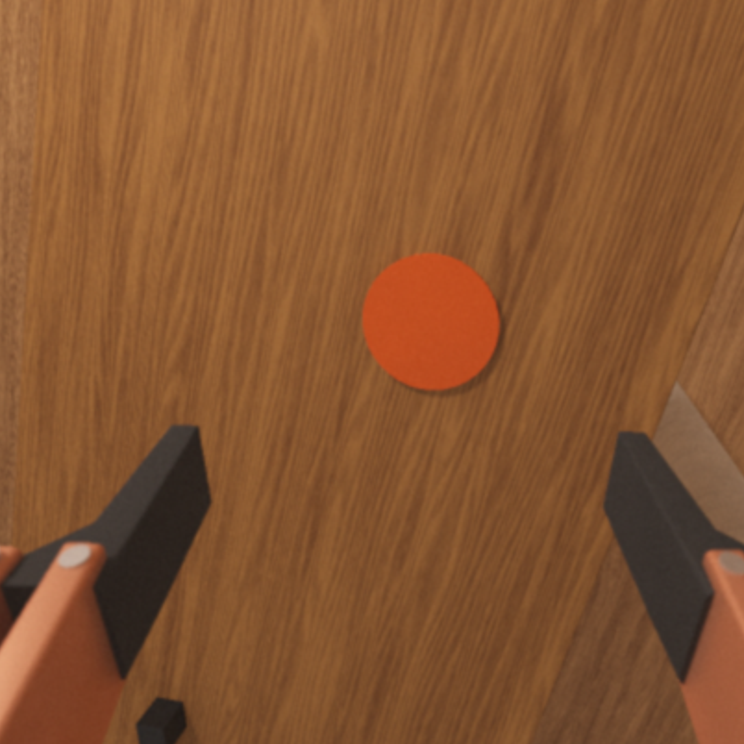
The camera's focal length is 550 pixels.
How much should the end effector move right or left, up or down, and forward or back to get to the spot at pixel <352, 67>? Tell me briefly. Answer: Estimate: 41mm left, 90mm up and 300mm forward.
Which direction and how far sideways to align the fingertips with the coaster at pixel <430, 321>? Tell me briefly. Answer: Approximately 11mm right.
Does the spot at pixel <123, 328> appear on the left or right relative to the tool tip? Tell me briefly. Answer: That's left.
Along the tool's pointing axis, how far past the tip is the coaster? Tell me briefly. Answer: 249mm ahead.
Along the direction of approach, how far does the spot at pixel <123, 328> lie ahead of the tips? Tell me briefly. Answer: Looks like 306mm.
